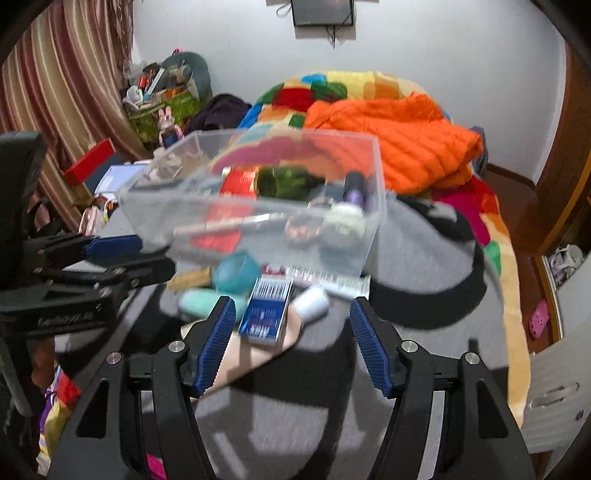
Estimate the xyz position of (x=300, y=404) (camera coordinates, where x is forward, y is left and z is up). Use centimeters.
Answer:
(12.1, -0.7, -10.2)

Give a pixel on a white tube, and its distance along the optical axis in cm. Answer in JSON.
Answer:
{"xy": [328, 282], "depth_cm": 17.6}

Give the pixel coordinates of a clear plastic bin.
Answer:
(325,258)

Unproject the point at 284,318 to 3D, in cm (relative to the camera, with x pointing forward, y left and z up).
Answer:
(14.6, 0.3, -4.8)

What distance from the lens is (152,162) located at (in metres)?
0.23

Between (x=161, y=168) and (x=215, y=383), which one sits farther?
(x=161, y=168)

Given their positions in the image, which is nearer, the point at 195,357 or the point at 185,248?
the point at 195,357

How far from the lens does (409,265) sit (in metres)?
0.20

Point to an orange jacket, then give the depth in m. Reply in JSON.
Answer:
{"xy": [391, 140], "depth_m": 0.430}

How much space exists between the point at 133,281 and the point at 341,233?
139 mm

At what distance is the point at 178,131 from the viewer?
1005 millimetres

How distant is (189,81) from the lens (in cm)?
132.8

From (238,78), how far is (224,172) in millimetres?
1669

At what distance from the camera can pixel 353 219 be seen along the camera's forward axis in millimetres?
136

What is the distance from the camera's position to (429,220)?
216mm

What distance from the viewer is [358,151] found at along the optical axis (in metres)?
0.25

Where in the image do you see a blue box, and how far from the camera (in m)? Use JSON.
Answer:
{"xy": [267, 310], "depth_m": 0.146}

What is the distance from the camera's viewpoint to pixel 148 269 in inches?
5.23

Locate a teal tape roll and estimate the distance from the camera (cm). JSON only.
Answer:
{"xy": [236, 271], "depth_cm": 17.3}

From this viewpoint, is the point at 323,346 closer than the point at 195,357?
No

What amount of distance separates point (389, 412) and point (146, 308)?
216mm

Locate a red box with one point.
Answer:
(88, 166)

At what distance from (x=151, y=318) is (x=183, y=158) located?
0.720 ft
